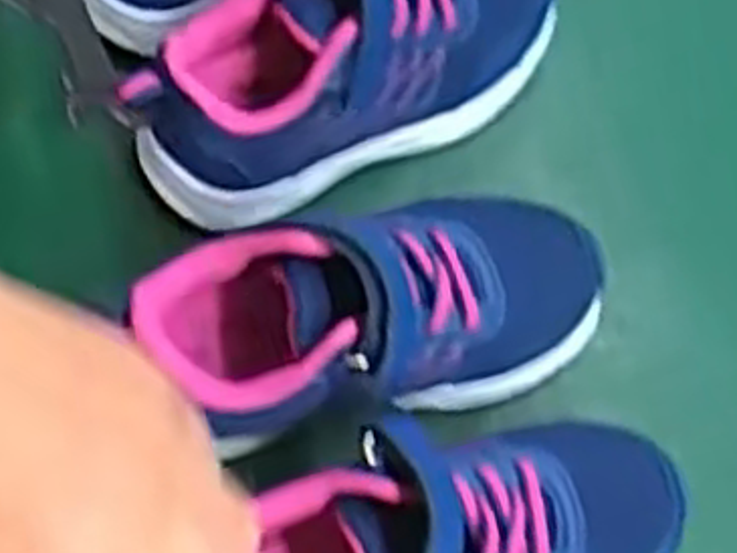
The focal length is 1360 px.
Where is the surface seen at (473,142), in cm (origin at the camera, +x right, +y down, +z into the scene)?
(4.0, -5.1, 52.8)

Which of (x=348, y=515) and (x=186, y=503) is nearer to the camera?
(x=186, y=503)

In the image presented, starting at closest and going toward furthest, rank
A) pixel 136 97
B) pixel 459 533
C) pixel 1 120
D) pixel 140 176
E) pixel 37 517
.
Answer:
1. pixel 37 517
2. pixel 459 533
3. pixel 136 97
4. pixel 140 176
5. pixel 1 120

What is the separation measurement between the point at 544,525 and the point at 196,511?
0.546 ft

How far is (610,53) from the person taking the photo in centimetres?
59.8

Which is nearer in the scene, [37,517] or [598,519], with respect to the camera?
[37,517]

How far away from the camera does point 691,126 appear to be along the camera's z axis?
659mm

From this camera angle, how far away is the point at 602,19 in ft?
1.94

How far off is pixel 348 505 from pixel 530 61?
203 millimetres

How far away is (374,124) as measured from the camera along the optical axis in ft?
1.63

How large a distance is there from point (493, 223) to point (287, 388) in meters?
0.10

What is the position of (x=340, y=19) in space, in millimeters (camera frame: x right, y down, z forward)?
(-10, -87, 465)

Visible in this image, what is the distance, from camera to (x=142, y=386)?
296mm

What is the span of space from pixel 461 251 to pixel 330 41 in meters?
0.08

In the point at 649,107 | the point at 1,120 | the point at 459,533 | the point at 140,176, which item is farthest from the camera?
the point at 649,107

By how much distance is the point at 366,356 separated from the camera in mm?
413

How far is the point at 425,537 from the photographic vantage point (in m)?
0.40

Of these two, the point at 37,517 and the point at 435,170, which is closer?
the point at 37,517

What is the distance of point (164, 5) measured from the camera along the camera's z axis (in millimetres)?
504

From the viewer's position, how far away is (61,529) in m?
0.28

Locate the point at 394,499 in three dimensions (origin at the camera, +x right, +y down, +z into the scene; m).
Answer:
(0.008, 0.066, 0.404)

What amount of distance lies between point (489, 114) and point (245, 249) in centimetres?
13.0

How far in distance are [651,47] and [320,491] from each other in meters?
0.30
